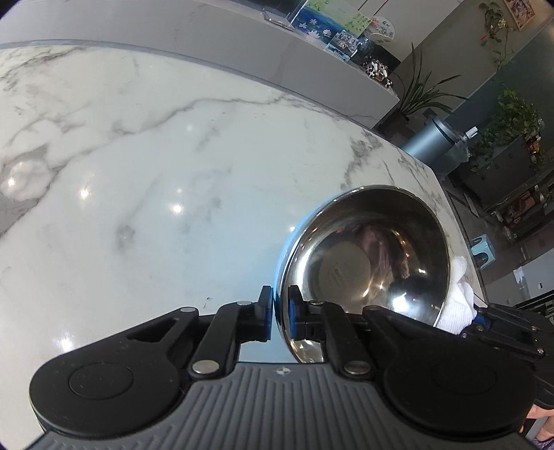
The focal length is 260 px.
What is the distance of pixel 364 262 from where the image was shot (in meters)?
0.156

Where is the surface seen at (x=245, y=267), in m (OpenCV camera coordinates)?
(-0.028, 0.028, 0.197)

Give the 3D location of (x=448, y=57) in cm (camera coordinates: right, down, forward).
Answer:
(120.7, -125.3, 125.4)

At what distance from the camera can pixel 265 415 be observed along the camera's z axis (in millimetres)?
43

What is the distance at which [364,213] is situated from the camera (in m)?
0.151

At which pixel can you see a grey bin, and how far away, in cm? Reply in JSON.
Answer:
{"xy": [433, 145], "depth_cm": 150.4}

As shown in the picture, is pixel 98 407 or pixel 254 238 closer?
pixel 98 407

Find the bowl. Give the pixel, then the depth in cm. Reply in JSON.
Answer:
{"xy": [374, 263], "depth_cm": 15.7}

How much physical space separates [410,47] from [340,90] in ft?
2.115

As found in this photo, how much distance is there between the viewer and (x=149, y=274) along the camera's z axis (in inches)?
6.14

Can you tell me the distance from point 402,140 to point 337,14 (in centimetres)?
106.2

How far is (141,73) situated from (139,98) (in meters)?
0.057

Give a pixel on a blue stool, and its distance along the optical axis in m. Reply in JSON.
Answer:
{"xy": [483, 246], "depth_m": 1.588}

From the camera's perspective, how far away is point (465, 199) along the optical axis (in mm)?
2246

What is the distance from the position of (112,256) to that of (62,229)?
0.148 ft

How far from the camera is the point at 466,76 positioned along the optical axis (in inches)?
53.92

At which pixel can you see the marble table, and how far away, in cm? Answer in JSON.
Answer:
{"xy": [139, 173], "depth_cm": 18.5}

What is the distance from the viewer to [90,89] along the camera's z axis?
19.0 centimetres

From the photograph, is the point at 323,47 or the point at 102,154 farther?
the point at 323,47

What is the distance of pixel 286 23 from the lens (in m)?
1.028

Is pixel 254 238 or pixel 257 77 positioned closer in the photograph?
pixel 254 238
